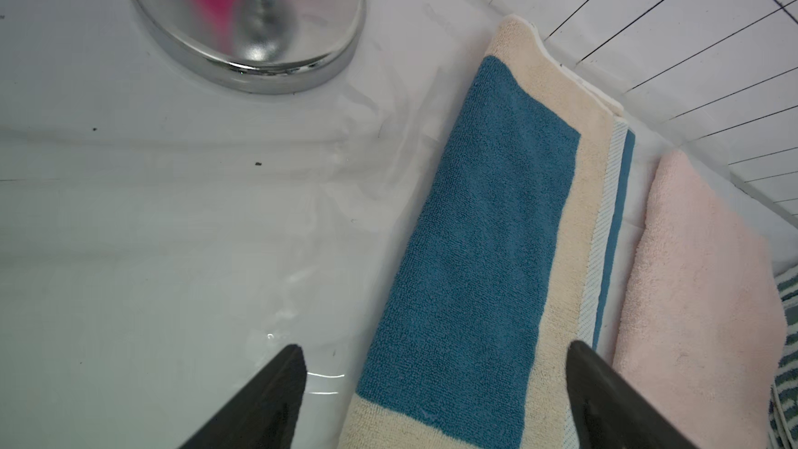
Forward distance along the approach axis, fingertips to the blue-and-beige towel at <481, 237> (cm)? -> 13 cm
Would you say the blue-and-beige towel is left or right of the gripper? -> Right
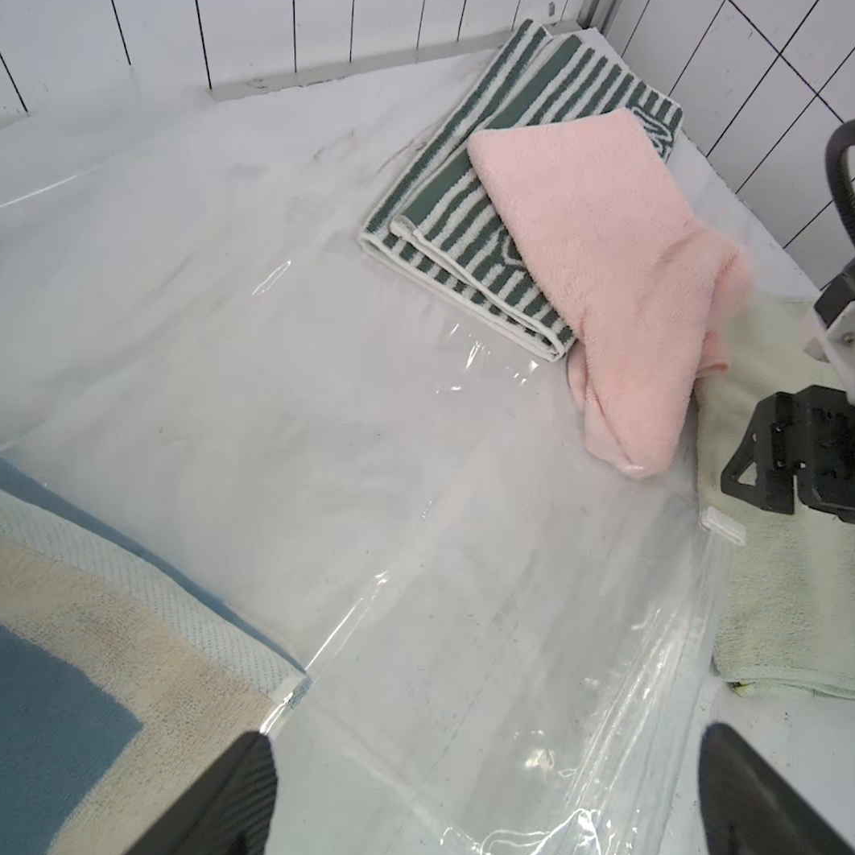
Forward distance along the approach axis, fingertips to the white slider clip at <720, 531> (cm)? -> 27 cm
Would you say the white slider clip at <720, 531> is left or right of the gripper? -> Right
